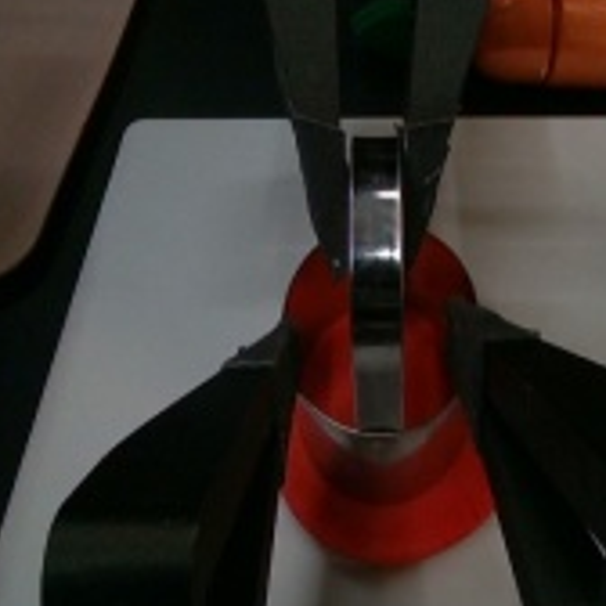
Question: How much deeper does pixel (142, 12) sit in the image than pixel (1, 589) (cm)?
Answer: 13.1 centimetres.

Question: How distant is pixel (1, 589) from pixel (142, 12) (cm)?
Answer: 22.0 centimetres.

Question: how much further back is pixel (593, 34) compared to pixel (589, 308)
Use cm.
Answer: 2.9 centimetres.

